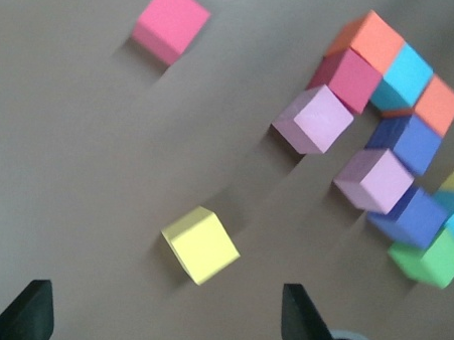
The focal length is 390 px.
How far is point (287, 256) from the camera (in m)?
0.539
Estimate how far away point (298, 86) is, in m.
0.543
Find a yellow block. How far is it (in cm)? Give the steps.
Position in the image: (199, 245)
Endpoints: (177, 259), (225, 228)
Size in pixels = √((225 - 177)² + (259 - 228)²) = 57 px
Physical size ≈ 6.4 cm
Distance = focal length · physical size / size in pixels = 390 · 6.4 / 57 = 43.8 cm
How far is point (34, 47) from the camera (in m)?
0.461
